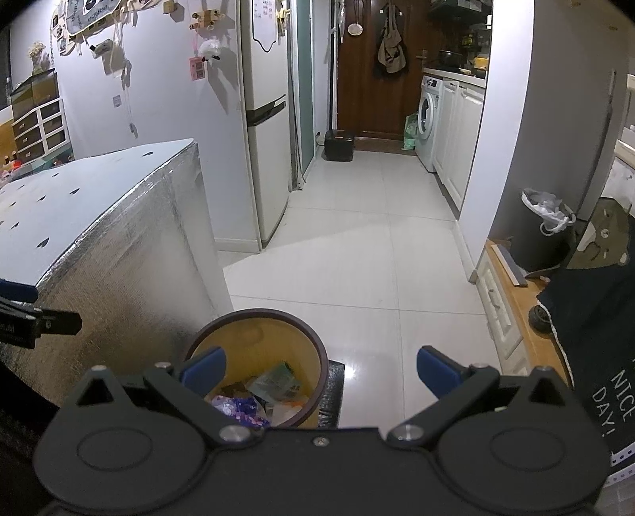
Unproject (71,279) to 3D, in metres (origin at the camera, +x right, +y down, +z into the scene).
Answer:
(-0.334, 0.003, 0.286)

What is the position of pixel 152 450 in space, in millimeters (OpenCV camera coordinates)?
(-34, 35, 44)

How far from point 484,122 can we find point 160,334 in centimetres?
149.4

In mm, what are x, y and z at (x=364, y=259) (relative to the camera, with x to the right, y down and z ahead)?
(197, -85, 1420)

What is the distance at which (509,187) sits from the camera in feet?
3.112

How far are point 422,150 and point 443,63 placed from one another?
0.891m

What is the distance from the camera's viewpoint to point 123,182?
0.418 metres

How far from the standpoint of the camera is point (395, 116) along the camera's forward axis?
8.656 feet

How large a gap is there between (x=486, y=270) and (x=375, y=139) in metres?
2.217

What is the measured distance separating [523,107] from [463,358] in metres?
0.967

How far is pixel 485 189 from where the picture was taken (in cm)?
115.9

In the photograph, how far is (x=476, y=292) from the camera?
1.244 m

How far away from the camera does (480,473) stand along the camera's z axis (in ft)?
0.130

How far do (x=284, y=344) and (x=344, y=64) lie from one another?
2.850 m

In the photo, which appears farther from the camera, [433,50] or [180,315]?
[433,50]

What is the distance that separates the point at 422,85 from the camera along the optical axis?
213.3cm

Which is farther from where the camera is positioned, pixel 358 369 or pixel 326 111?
pixel 326 111

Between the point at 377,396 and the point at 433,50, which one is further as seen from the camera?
the point at 433,50

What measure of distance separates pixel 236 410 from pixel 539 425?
504 millimetres

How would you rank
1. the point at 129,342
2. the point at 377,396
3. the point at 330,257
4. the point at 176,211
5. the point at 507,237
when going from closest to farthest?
the point at 129,342 < the point at 176,211 < the point at 377,396 < the point at 507,237 < the point at 330,257

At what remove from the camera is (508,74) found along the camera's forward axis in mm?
804

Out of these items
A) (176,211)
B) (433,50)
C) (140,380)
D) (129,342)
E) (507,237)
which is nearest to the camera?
(140,380)

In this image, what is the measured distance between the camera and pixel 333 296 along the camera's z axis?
48.67 inches
